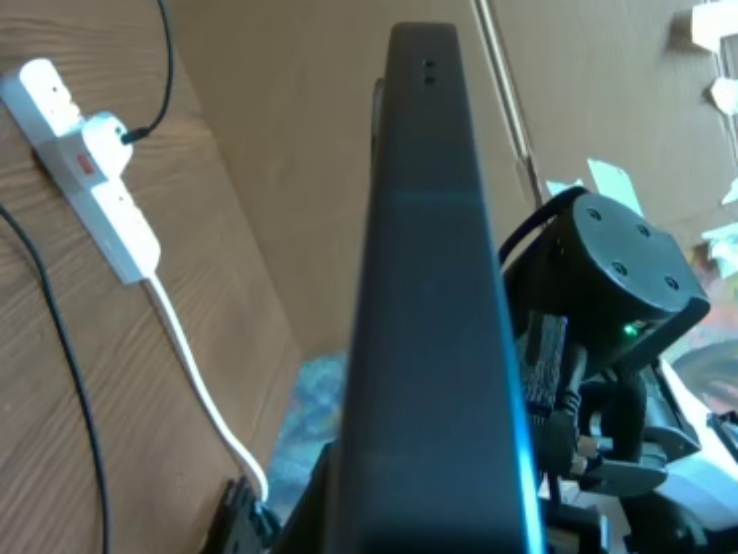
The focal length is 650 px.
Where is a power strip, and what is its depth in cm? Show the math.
Location: (86, 153)
Endpoints: (29, 61), (157, 257)
Size in the image = sqrt((157 - 29)^2 + (257 - 61)^2) = 234 px
Real size: about 19.9 cm
Distance = focal length * real size / size in the image = 650 * 19.9 / 234 = 55.3 cm
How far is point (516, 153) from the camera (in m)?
0.972
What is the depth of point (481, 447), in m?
0.058
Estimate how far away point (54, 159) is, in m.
0.524
